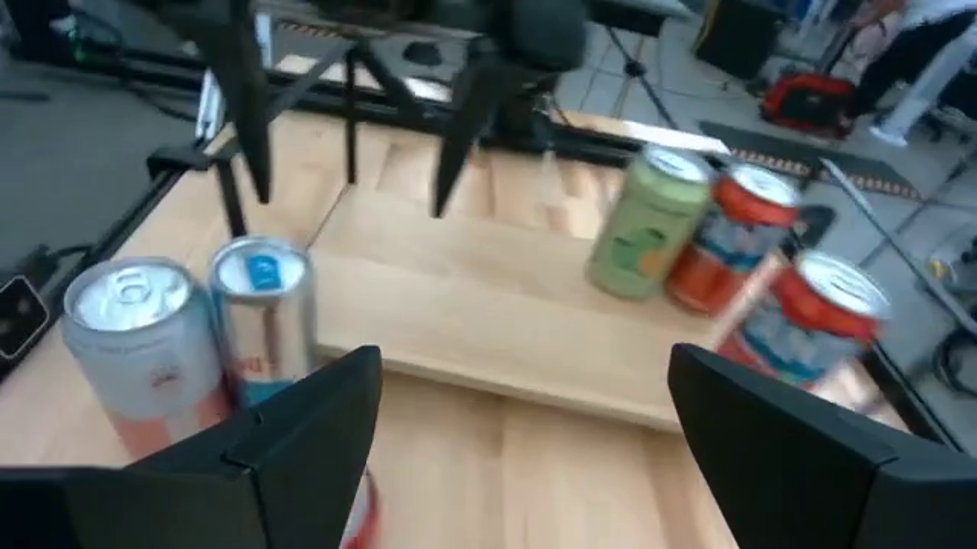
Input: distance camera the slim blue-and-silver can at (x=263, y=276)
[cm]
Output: Looks like 25.3 cm.
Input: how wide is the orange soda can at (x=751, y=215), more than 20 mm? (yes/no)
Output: yes
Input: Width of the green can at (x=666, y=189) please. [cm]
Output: roughly 6.4 cm
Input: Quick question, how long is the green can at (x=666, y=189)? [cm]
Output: I make the green can at (x=666, y=189) about 12.5 cm.
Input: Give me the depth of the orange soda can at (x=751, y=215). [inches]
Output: Around 14.6 in.
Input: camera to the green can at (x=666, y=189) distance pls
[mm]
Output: 363 mm, roughly.
